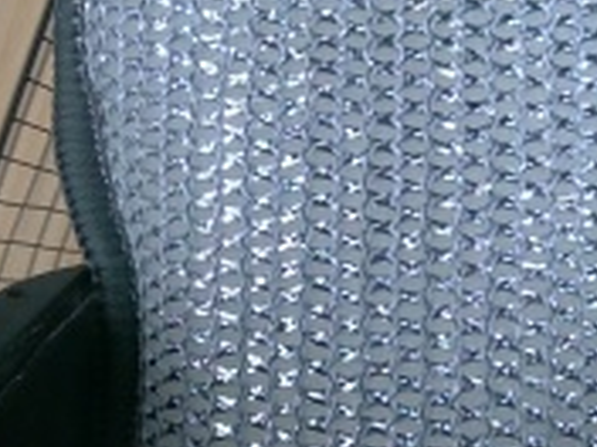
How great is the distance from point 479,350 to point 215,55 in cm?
4.3

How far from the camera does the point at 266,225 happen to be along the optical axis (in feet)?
0.262

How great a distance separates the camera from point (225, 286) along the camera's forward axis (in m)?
0.080

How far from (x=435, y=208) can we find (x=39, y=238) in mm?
278

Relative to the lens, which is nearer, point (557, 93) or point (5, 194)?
point (557, 93)

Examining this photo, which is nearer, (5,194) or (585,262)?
(585,262)

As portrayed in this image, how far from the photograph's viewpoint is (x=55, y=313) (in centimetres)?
7.9

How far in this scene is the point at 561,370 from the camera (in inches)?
3.01

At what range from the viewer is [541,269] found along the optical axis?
77 mm

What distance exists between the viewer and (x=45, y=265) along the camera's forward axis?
0.321 meters

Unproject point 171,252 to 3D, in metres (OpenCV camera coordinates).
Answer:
(-0.014, 0.003, 0.082)

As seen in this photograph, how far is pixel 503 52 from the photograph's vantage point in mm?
80

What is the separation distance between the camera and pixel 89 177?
0.085 metres

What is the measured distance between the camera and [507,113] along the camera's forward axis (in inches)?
3.12

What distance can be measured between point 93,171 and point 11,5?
0.997ft

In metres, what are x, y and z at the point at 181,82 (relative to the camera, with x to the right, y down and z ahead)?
(-0.013, -0.015, 0.082)

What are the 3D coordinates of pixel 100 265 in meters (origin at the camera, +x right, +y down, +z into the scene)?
(-0.022, 0.005, 0.084)

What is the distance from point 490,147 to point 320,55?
0.069 ft

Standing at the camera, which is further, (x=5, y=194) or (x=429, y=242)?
(x=5, y=194)

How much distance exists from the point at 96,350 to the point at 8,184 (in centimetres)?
27.8
